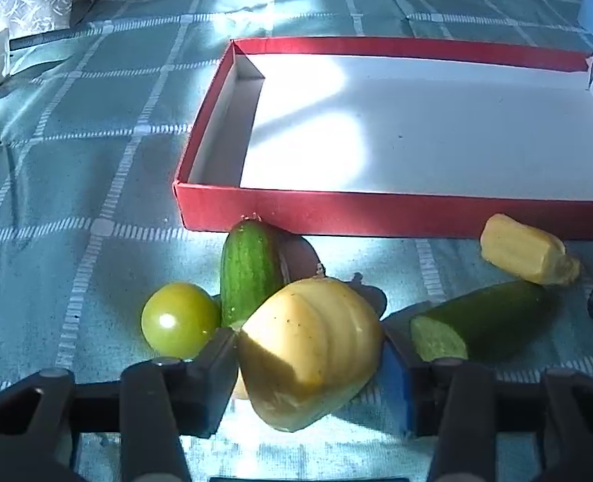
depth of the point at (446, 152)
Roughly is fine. About 327 mm from the camera.
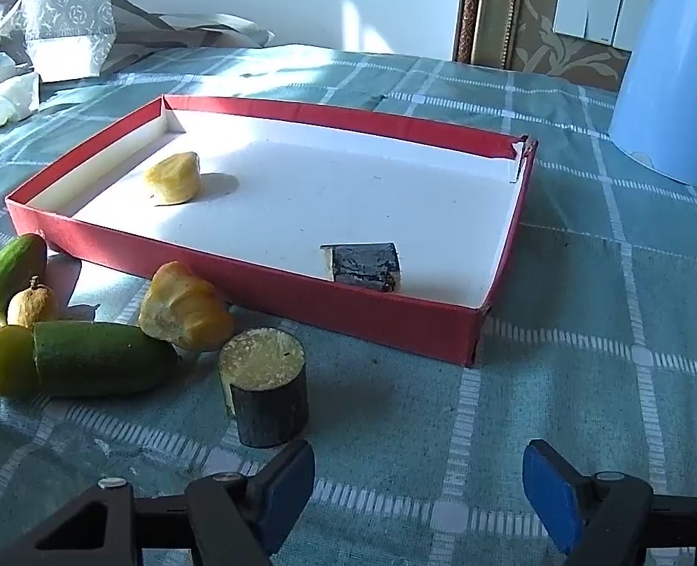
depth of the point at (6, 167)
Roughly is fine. About 411 mm from the camera.
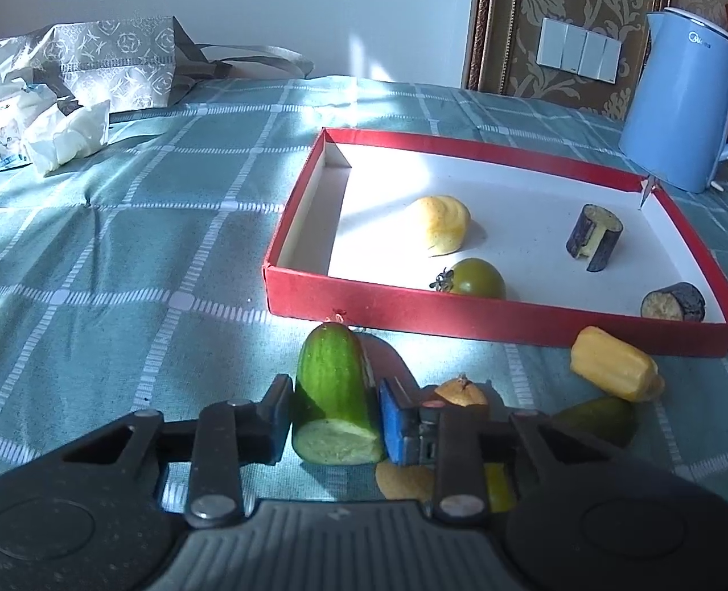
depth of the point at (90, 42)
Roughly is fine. About 370 mm from the camera.
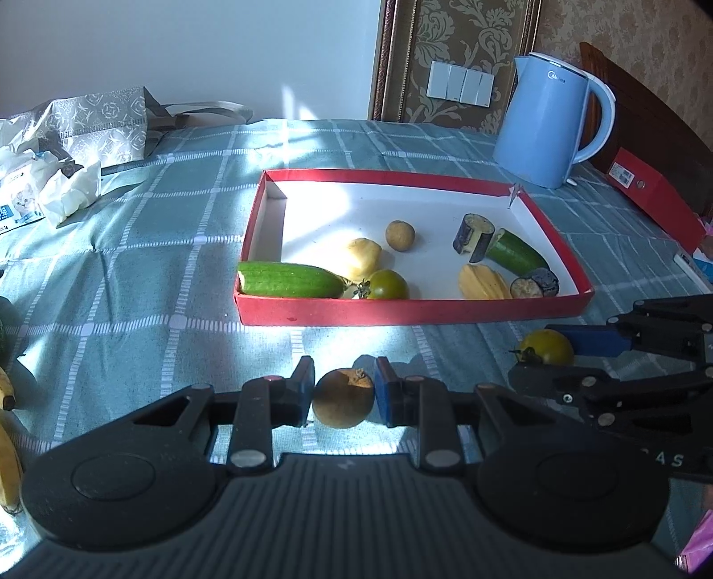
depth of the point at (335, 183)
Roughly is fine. About 359 mm from the camera.
